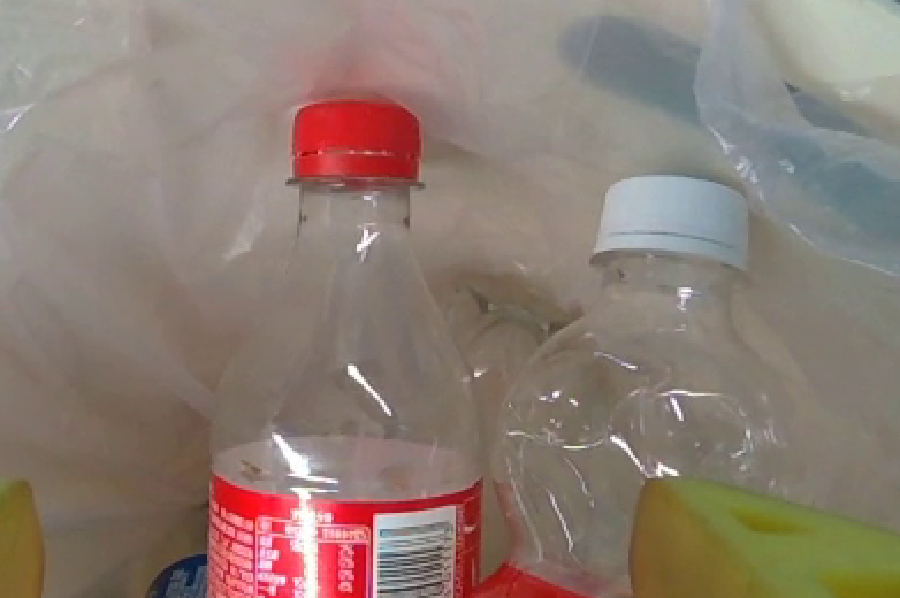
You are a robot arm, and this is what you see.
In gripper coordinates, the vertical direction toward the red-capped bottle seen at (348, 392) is down.
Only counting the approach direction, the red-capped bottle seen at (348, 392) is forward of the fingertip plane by 3.4 inches.
